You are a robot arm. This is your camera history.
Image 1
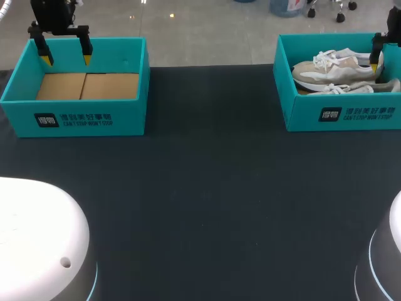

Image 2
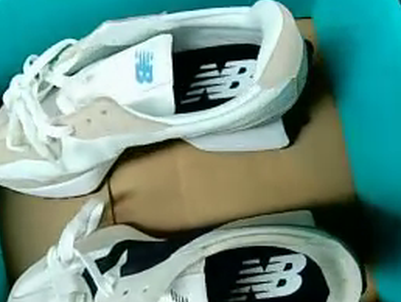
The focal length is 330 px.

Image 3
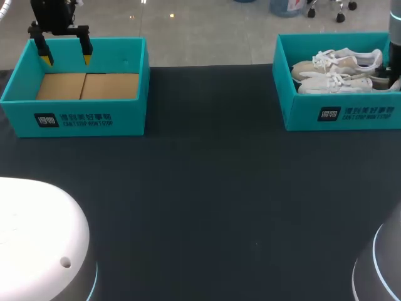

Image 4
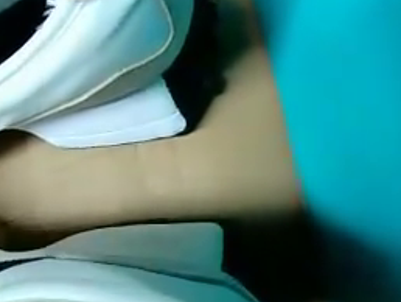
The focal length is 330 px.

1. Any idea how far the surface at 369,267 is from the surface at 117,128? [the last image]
12.1 cm
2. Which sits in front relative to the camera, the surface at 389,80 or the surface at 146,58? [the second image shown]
The surface at 389,80
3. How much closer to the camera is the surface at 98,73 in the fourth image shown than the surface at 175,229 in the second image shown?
16.5 cm
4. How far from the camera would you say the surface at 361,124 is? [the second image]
21.8 cm
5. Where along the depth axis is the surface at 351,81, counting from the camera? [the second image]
22.2 cm
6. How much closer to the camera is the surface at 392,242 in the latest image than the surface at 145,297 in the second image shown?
7.5 cm
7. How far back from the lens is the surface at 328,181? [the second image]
25.3 cm
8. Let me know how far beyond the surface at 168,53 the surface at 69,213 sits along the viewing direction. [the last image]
4.6 cm
